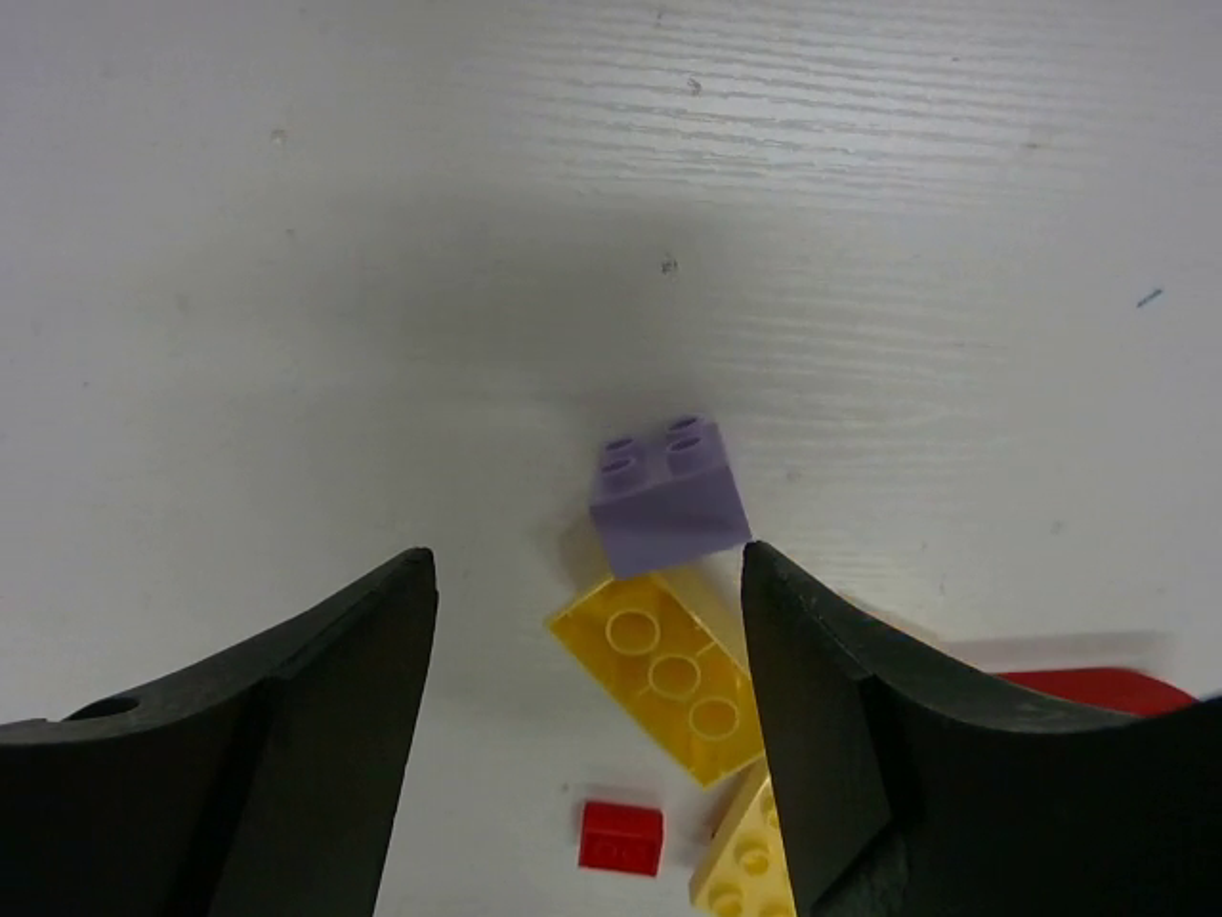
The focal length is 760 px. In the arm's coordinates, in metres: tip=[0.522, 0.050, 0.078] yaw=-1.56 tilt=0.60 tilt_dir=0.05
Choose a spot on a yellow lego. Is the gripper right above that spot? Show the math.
Yellow lego: at (659, 640)
Spot straight below the gripper: (593, 529)
Offset right in the picture ≈ 0.015 m
Offset up in the picture ≈ -0.032 m
Picture right, in the arm's axes = (cos(yaw), sin(yaw)) = (cos(-1.56), sin(-1.56)) = (0.011, -1.000)
Picture up, in the arm's axes = (-sin(yaw), cos(yaw)) = (1.000, 0.011)
Move = offset right * picture right + offset up * picture up = 0.015 * (0.011, -1.000) + (-0.032) * (1.000, 0.011) = (-0.032, -0.015) m
Target = tip + move = (0.522, 0.050) + (-0.032, -0.015) = (0.490, 0.035) m
Length of the move = sqrt((-0.032)^2 + (-0.015)^2) = 0.035 m
Lined up (within 0.02 m)? 0.035 >= 0.02, so no
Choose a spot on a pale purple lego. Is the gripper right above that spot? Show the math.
Pale purple lego: at (663, 497)
Spot straight below the gripper: (593, 529)
Offset right in the picture ≈ 0.016 m
Offset up in the picture ≈ 0.008 m
Picture right, in the arm's axes = (cos(yaw), sin(yaw)) = (cos(-1.56), sin(-1.56)) = (0.011, -1.000)
Picture up, in the arm's axes = (-sin(yaw), cos(yaw)) = (1.000, 0.011)
Move = offset right * picture right + offset up * picture up = 0.016 * (0.011, -1.000) + 0.008 * (1.000, 0.011) = (0.008, -0.016) m
Target = tip + move = (0.522, 0.050) + (0.008, -0.016) = (0.530, 0.034) m
Length of the move = sqrt(0.008^2 + (-0.016)^2) = 0.018 m
Lined up (within 0.02 m)? 0.018 < 0.02, so yes
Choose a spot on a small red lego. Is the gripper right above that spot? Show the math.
Small red lego: at (621, 835)
Spot straight below the gripper: (593, 529)
Offset right in the picture ≈ 0.004 m
Offset up in the picture ≈ -0.107 m
Picture right, in the arm's axes = (cos(yaw), sin(yaw)) = (cos(-1.56), sin(-1.56)) = (0.011, -1.000)
Picture up, in the arm's axes = (-sin(yaw), cos(yaw)) = (1.000, 0.011)
Move = offset right * picture right + offset up * picture up = 0.004 * (0.011, -1.000) + (-0.107) * (1.000, 0.011) = (-0.107, -0.005) m
Target = tip + move = (0.522, 0.050) + (-0.107, -0.005) = (0.415, 0.045) m
Length of the move = sqrt((-0.107)^2 + (-0.005)^2) = 0.107 m
Lined up (within 0.02 m)? 0.107 >= 0.02, so no
